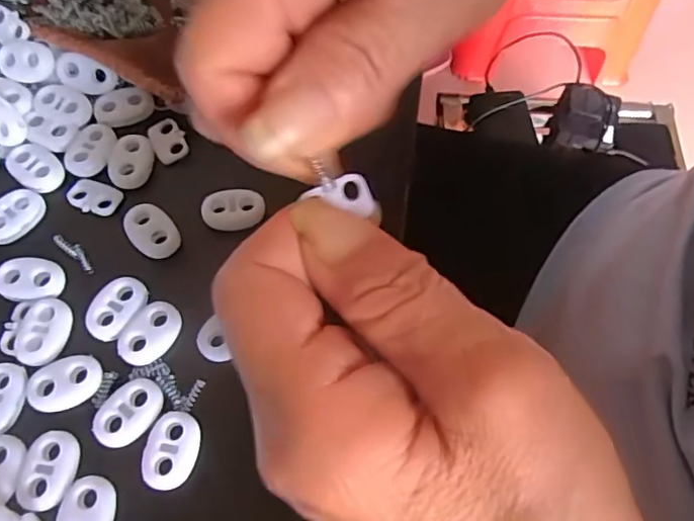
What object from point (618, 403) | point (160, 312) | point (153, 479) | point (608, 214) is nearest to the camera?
point (153, 479)

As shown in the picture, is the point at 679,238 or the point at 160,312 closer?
the point at 160,312

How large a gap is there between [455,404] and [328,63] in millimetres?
80

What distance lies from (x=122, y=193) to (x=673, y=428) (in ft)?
0.74

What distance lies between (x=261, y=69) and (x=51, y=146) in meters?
0.13

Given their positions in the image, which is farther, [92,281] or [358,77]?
[92,281]

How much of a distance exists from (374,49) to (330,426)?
3.29 inches

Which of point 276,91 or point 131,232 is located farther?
point 131,232

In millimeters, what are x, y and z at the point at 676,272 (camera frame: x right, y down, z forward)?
(140, 5, 251)

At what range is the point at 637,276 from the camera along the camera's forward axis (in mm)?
283

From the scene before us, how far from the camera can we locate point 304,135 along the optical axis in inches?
5.44

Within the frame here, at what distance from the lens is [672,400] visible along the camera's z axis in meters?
0.23

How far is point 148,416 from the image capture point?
0.19 m

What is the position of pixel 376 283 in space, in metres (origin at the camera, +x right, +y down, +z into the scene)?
(0.007, 0.005, 0.130)

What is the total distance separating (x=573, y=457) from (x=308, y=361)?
2.15 inches

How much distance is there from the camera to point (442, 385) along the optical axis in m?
0.12

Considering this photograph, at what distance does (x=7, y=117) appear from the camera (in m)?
0.22

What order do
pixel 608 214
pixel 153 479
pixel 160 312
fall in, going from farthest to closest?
1. pixel 608 214
2. pixel 160 312
3. pixel 153 479

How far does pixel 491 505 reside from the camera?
4.46 inches

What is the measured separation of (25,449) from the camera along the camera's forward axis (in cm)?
18.2

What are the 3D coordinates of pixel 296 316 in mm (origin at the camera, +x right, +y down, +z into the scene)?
(-11, 12, 127)

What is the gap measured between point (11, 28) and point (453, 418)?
22.6 cm

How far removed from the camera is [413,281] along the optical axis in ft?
0.42
